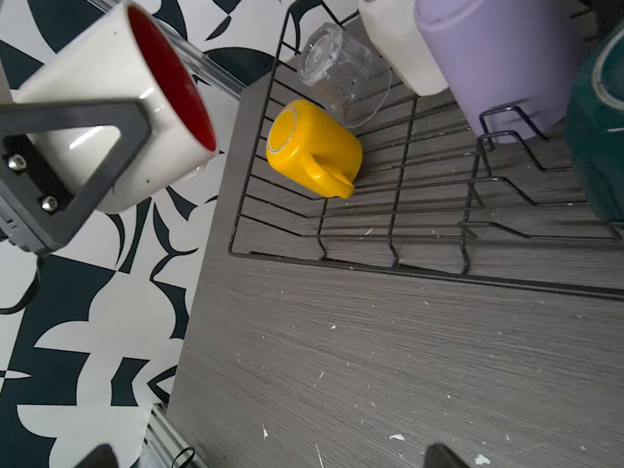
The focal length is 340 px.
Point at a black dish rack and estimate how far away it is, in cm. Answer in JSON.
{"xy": [463, 207], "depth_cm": 31.5}
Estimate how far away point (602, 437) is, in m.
0.228
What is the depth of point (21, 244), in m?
0.174
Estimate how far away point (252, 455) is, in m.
0.483
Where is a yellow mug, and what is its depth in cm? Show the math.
Location: (312, 147)
Opposite edges: (272, 125), (357, 173)
Size in the image = √((357 − 272)² + (173 − 125)²) = 98 px
Physical size ≈ 11.1 cm
Distance from the camera = focal length × physical size ÷ size in the image = 340 × 11.1 ÷ 98 = 38.5 cm
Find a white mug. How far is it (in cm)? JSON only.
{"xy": [119, 61], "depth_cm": 16.1}
